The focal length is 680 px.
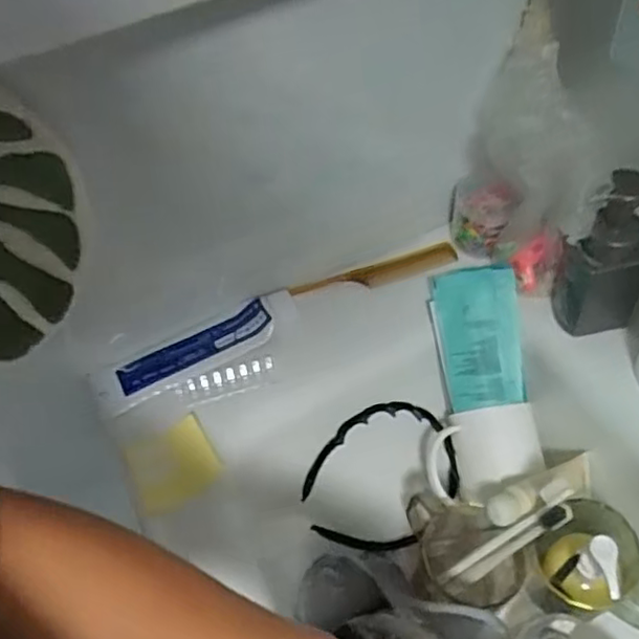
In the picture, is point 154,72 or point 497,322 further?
point 497,322

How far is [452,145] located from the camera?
67.9cm

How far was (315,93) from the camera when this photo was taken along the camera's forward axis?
0.59 meters

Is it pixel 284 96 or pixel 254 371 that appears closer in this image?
pixel 284 96

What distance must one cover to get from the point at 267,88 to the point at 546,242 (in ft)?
0.92

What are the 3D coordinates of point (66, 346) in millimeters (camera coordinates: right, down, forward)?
(-237, 25, 647)

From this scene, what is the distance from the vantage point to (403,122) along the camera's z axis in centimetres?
64.8

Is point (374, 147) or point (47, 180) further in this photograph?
point (374, 147)

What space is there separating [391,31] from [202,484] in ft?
1.30

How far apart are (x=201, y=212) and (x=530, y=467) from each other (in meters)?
0.41

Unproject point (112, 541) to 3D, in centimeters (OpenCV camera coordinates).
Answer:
(-10.1, 10.9, 34.0)

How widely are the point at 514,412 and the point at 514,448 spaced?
3.4 cm

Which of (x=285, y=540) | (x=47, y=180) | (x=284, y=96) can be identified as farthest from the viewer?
(x=285, y=540)

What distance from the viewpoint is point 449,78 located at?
0.60 meters

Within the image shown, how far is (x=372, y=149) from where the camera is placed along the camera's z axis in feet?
2.21

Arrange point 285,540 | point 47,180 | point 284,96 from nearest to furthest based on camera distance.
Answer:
point 47,180 < point 284,96 < point 285,540

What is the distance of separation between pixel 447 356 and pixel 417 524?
160 mm

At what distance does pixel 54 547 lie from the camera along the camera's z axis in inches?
12.91

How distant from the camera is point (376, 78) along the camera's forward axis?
0.58 m

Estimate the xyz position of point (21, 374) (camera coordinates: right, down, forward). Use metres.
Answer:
(-0.275, 0.051, 0.639)

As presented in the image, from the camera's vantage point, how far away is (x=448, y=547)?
0.65 m

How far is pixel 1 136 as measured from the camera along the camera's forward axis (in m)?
0.42

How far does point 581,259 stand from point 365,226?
0.27 m
